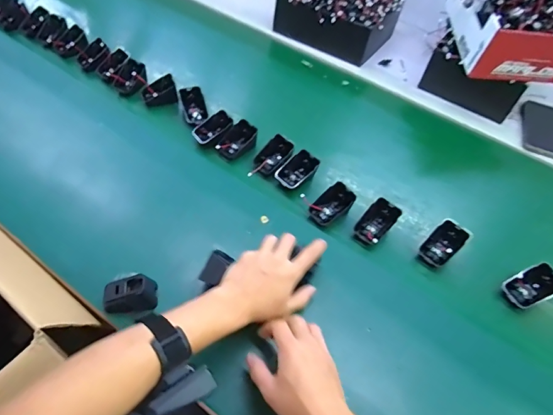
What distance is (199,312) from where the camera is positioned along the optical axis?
417mm

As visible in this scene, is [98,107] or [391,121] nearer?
[98,107]

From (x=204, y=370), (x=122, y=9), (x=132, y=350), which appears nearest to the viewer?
(x=132, y=350)

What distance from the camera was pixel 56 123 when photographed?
2.242 feet

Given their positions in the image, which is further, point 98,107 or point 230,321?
point 98,107

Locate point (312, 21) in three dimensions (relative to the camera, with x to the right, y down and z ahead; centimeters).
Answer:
(7.0, -38.3, 86.5)

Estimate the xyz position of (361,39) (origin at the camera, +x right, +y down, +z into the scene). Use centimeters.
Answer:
(17.1, -34.4, 86.7)

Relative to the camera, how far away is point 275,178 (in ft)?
2.13

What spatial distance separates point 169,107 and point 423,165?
20.29 inches

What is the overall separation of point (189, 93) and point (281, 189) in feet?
0.86

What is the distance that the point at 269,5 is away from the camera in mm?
1019

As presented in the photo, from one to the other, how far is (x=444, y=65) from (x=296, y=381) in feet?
2.22

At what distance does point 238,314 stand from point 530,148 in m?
0.66

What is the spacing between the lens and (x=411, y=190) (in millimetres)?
711

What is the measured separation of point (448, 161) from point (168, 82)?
23.59 inches

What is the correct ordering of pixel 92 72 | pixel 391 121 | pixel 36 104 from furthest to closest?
1. pixel 391 121
2. pixel 92 72
3. pixel 36 104

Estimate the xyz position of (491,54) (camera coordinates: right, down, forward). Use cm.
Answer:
(35.6, -25.1, 71.2)

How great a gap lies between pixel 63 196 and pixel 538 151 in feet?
2.80

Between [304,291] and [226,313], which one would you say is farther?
[304,291]

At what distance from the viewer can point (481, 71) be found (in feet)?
2.44

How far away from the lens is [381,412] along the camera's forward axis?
0.46m

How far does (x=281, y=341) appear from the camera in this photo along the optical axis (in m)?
0.42

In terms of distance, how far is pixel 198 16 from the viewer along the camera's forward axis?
55.29 inches
